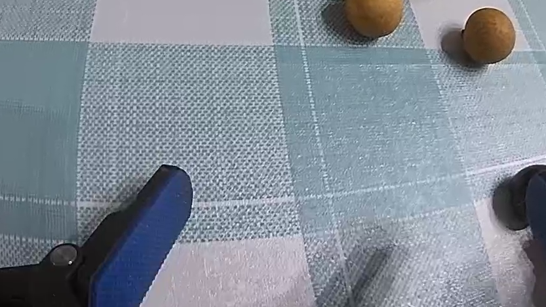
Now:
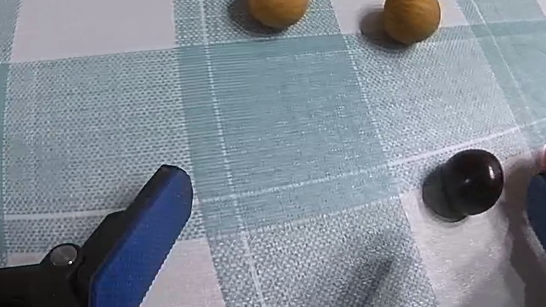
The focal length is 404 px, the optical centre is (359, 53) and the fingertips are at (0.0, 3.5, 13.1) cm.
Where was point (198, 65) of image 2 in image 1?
[295, 65]
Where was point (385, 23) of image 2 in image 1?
[465, 43]
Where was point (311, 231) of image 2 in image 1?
[398, 232]
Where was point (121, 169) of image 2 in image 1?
[216, 162]
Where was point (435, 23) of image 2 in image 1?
[510, 48]
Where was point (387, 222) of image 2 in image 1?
[463, 227]
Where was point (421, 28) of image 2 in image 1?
[499, 51]
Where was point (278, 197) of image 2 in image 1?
[370, 198]
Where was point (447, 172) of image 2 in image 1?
[515, 184]
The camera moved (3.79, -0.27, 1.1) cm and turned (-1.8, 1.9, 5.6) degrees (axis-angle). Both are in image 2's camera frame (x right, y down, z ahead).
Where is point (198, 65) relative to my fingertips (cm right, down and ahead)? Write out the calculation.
Match in image 1: (295, 65)
Lens distortion: too large to triangulate
Depth ≈ 17.4 cm
Right of the camera ≈ -7.4 cm
Down from the camera ≈ 0.5 cm
From the fingertips = (right, down, depth) − fingertips = (-7.4, 0.5, 17.4) − (0.0, 3.5, 13.1) = (-7.4, -3.0, 4.3) cm
Between the fingers? no
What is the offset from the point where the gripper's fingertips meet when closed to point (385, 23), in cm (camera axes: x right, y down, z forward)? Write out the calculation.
Match in image 1: (465, 43)
Lens distortion: small
Corrected for the turn = (465, 43) rotated by (1.8, -1.9, -5.6) degrees = (449, 21)
Disparity in x = 449 − 385 = 64 px
Pixels from centre = 449 − 359 = 90 px
Depth = (focal length × move right − pixels from centre × move ahead) / disparity = (404 × 3.79 − 90 × 1.1) / 64 = (1531.16 − 99) / 64 = 1432.16 / 64 = 22.4 cm
Right of the camera = (x − centre x) × depth / focal length = (385 − 359) × 22.4 / 404 = 1.4 cm
Down from the camera = (y − centre y) × depth / focal length = (23 − 53) × 22.4 / 404 = -1.7 cm
From the fingertips = (right, down, depth) − fingertips = (1.4, -1.7, 22.4) − (0.0, 3.5, 13.1) = (1.4, -5.2, 9.3) cm
Between the fingers? no
